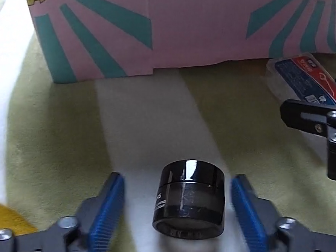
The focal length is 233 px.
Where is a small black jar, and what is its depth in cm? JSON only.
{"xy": [188, 198], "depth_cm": 10.0}
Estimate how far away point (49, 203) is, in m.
0.11
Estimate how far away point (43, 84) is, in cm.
16.4
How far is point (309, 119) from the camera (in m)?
0.12
